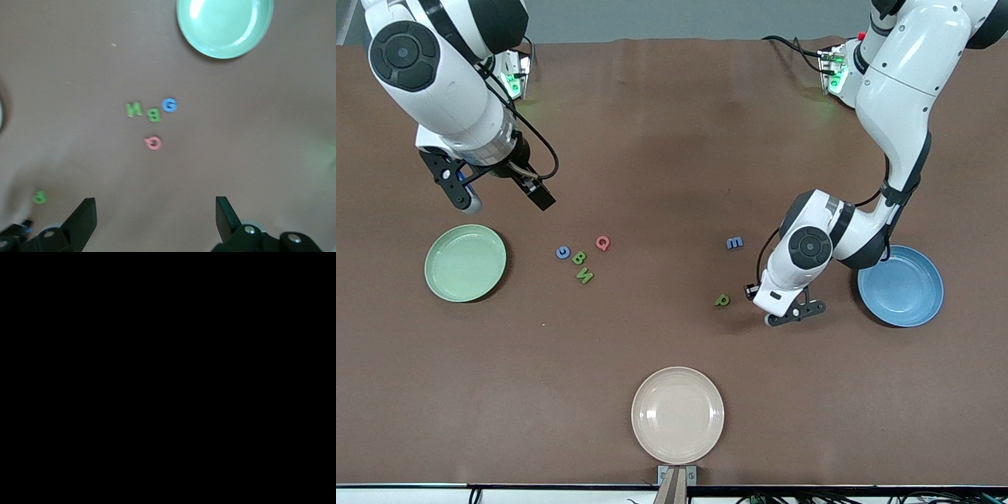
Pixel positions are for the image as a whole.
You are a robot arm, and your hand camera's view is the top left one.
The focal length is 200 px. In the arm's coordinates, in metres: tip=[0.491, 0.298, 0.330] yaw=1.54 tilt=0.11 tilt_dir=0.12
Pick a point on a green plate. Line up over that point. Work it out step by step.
Green plate: at (224, 26)
Where the gripper would land: (161, 119)
Offset right in the picture ~ 0.145 m
Offset up in the picture ~ 0.209 m
Picture right, in the arm's axes = (cos(yaw), sin(yaw)) = (cos(1.54), sin(1.54)) = (0.031, 1.000)
Picture up, in the arm's axes = (-sin(yaw), cos(yaw)) = (-1.000, 0.031)
Move = offset right * picture right + offset up * picture up = 0.145 * (0.031, 1.000) + 0.209 * (-1.000, 0.031) = (-0.205, 0.151) m
Goal = tip + move = (0.491, 0.298) + (-0.205, 0.151) = (0.286, 0.449) m
Length of the move = sqrt((-0.205)**2 + 0.151**2) = 0.255 m
Lined up before moving (within 0.02 m)? 0.255 >= 0.02, so no
